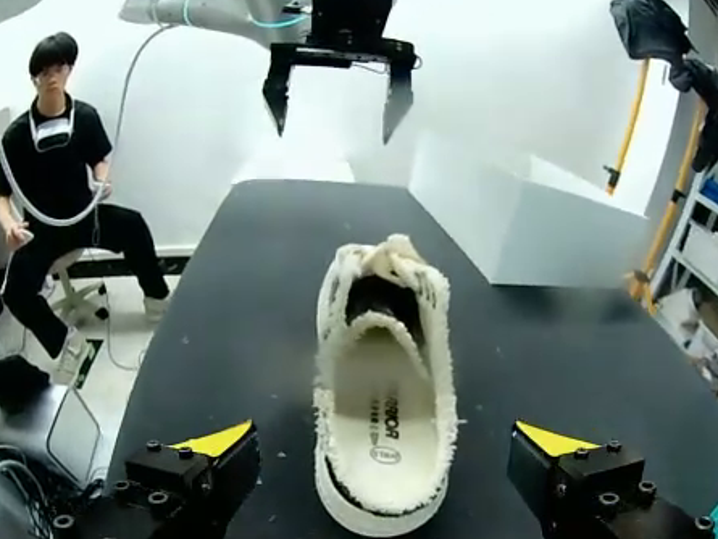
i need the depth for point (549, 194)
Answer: 35.2 cm.
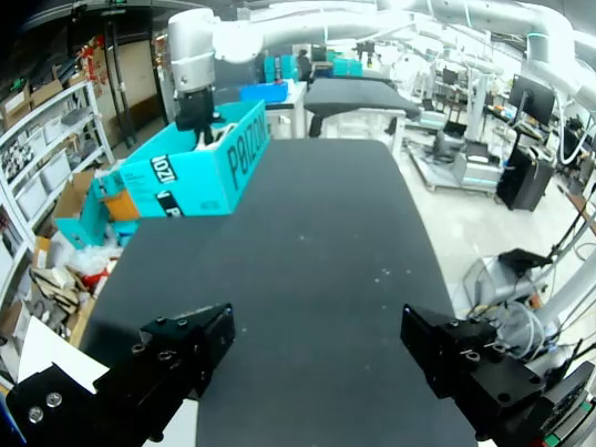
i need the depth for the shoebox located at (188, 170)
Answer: 42.3 cm.
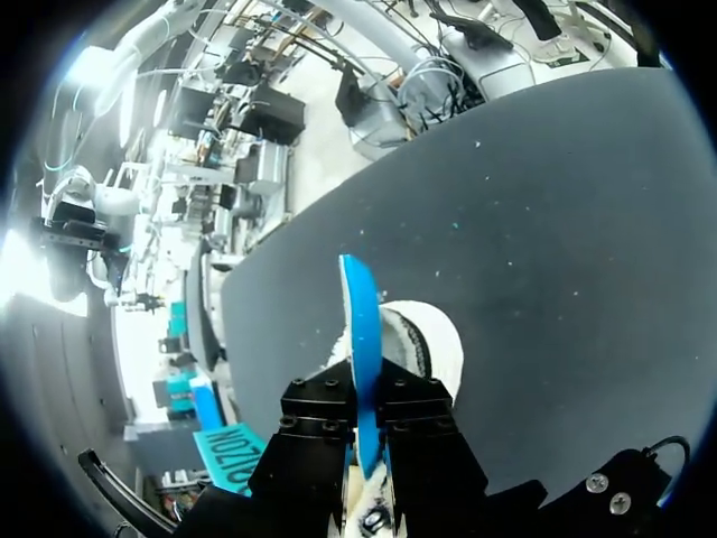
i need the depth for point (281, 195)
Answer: 173.0 cm.
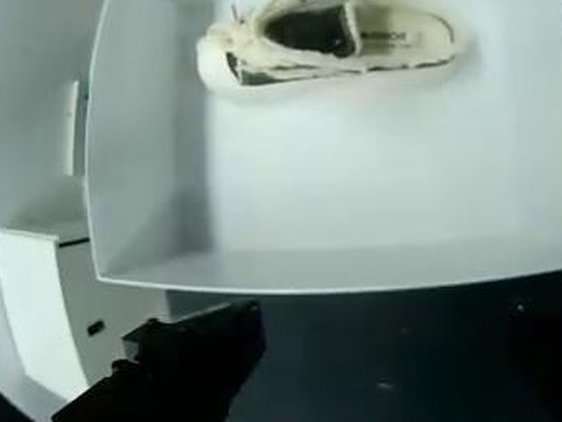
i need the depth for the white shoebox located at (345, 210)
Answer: 33.9 cm.
